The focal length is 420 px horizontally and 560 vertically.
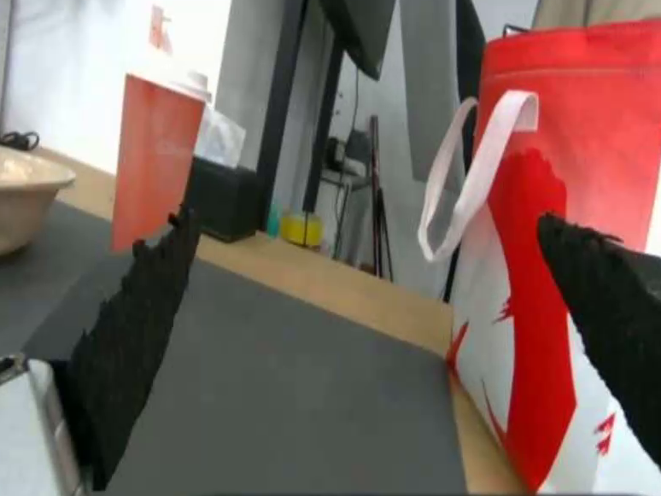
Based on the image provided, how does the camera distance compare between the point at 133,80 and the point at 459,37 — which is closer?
the point at 133,80

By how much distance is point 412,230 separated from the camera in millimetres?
2912

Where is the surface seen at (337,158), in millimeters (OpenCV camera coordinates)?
(37, -346, 2114)

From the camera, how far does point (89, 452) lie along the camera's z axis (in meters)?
0.080

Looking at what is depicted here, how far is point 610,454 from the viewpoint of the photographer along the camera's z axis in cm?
24.7

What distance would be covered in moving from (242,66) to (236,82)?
0.118 ft

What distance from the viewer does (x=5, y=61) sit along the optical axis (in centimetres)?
96.5

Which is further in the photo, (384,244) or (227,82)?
(384,244)

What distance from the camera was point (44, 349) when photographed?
0.075 metres

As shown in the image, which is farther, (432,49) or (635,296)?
(432,49)

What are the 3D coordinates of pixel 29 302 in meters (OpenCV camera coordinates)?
(-0.305, 0.041, 0.424)

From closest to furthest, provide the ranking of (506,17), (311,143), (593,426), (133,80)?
(593,426), (133,80), (311,143), (506,17)

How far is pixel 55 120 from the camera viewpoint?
96.9cm

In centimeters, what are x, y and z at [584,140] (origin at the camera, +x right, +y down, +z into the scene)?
(16.5, -5.2, 26.2)

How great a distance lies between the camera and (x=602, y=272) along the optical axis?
0.319 feet

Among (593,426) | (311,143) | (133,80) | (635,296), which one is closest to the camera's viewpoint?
(635,296)

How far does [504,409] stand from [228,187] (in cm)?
53.4

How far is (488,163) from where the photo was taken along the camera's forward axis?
0.312 meters

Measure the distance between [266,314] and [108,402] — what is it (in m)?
0.478

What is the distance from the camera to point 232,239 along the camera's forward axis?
76.2cm

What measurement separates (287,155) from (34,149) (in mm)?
638

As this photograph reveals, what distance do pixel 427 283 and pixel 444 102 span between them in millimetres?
1377

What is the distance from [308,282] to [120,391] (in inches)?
25.22
